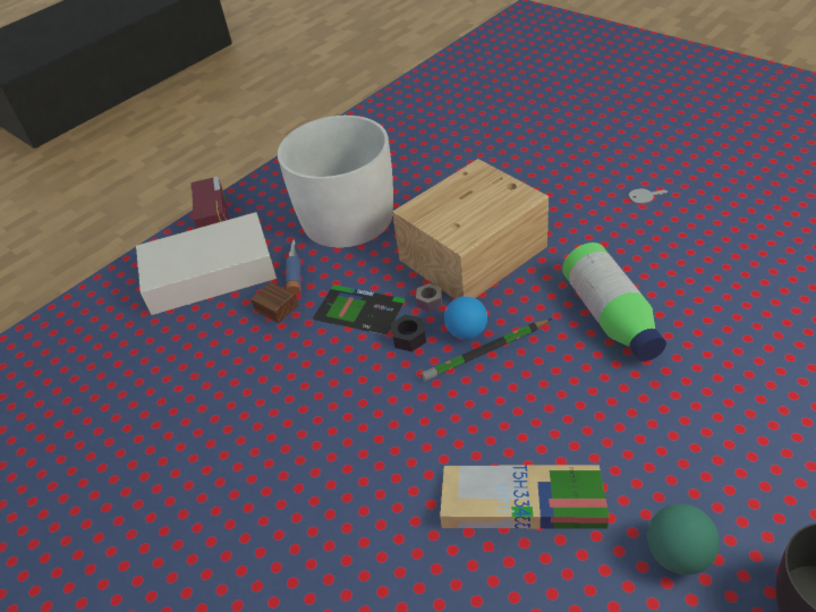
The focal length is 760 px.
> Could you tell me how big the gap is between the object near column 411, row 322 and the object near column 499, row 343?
0.033 meters
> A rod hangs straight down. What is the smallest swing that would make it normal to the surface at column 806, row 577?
0 degrees
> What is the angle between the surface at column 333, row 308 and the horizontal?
0 degrees
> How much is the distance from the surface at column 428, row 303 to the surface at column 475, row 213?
0.105 meters
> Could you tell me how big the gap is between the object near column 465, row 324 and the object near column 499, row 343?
0.011 meters
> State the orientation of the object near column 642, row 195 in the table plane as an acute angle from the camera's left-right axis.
9 degrees
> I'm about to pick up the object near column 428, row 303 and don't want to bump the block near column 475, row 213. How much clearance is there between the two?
0.007 meters
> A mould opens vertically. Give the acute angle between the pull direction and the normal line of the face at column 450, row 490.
17 degrees
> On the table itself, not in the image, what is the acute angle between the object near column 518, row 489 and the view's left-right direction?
4 degrees
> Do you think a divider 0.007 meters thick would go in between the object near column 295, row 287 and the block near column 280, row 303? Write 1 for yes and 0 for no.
0
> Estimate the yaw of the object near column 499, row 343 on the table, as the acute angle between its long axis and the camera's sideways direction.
26 degrees
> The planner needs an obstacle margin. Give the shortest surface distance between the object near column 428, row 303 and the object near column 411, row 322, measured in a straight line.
0.025 meters
